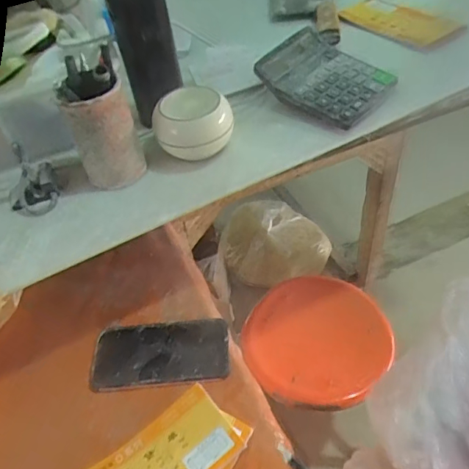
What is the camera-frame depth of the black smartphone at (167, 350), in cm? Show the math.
Edge pixels: (91, 361), (228, 346)
Actual span across the line of sight ≈ 16.3 cm
Span in pixels = √((228 - 91)² + (361 - 346)²) = 138 px
Focal length ≈ 470 px
Depth = focal length × actual span / span in pixels = 470 × 16.3 / 138 = 55.5 cm
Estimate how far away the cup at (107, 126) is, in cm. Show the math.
Edge pixels: (91, 98), (124, 187)
Actual span across the line of sight ≈ 10.0 cm
Span in pixels = √((124 - 91)² + (187 - 98)²) = 95 px
Depth = focal length × actual span / span in pixels = 470 × 10.0 / 95 = 49.5 cm
